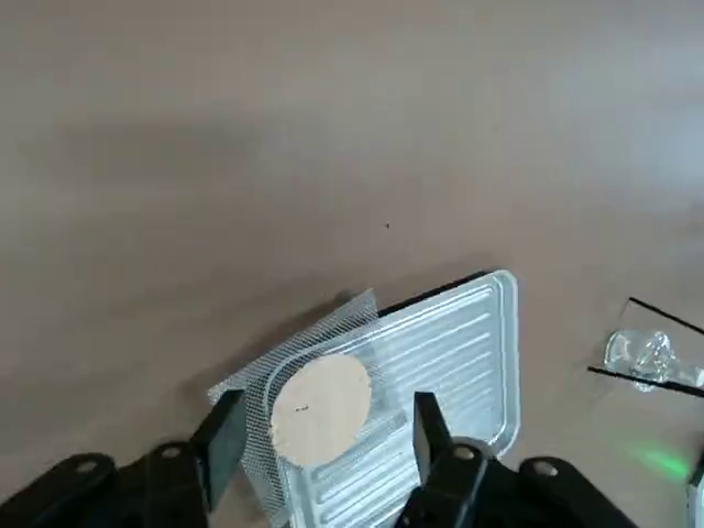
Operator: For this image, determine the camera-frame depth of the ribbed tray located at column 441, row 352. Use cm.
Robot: 37.2 cm
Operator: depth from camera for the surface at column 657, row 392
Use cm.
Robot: 67.4 cm
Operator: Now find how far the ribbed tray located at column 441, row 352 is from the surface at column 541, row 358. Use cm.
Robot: 16.5 cm
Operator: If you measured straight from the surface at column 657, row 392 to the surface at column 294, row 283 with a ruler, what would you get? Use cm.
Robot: 67.8 cm
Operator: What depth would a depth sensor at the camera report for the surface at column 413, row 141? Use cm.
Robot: 31.9 cm
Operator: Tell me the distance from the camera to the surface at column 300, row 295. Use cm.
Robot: 29.0 cm
